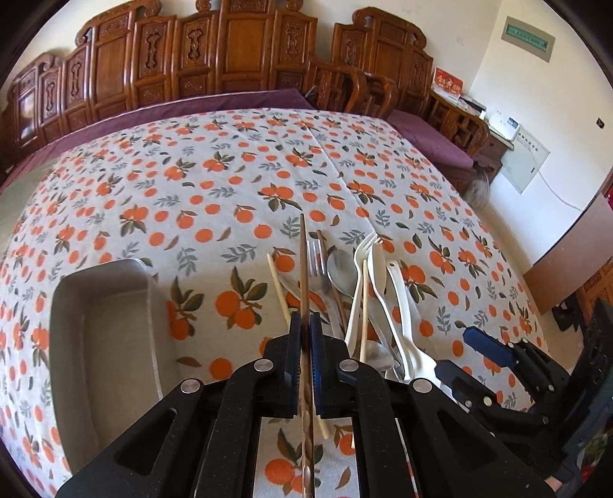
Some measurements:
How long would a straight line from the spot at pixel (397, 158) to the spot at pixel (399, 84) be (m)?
I get 1.089 m.
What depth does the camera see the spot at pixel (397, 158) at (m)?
About 0.465 m.
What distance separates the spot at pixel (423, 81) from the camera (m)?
1.051 m.
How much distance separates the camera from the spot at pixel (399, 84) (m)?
About 1.055 m.
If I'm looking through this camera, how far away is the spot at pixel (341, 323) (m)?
The camera is 0.225 m from the spot at pixel (341, 323).
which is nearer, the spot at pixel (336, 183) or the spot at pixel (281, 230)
The spot at pixel (281, 230) is closer.
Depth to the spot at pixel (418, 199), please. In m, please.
It's 0.382 m away.
